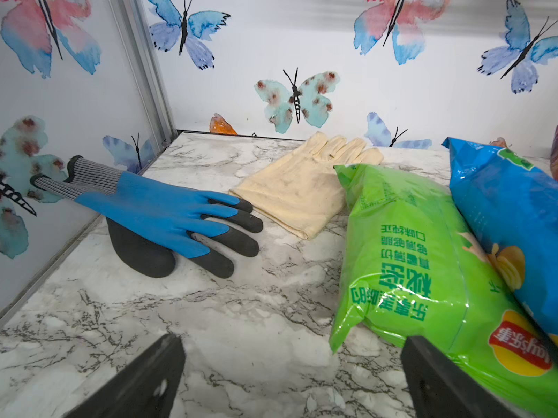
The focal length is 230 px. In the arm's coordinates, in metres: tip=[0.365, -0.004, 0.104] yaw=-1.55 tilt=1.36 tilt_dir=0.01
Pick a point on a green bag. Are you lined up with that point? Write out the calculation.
Green bag: at (422, 283)
Going straight down, the gripper lands at: (285, 413)
Offset right in the image ≈ 0.084 m
Offset up in the image ≈ 0.047 m
Image right, in the arm's axes = (cos(yaw), sin(yaw)) = (cos(-1.55), sin(-1.55)) = (0.021, -1.000)
Image up, in the arm's axes = (-sin(yaw), cos(yaw)) = (1.000, 0.021)
Move = offset right * image right + offset up * image up = 0.084 * (0.021, -1.000) + 0.047 * (1.000, 0.021) = (0.049, -0.083) m
Goal = tip + move = (0.365, -0.004) + (0.049, -0.083) = (0.414, -0.087) m
Length of the move = sqrt(0.049^2 + (-0.083)^2) = 0.096 m
Lined up (within 0.02 m)? 0.096 >= 0.02, so no
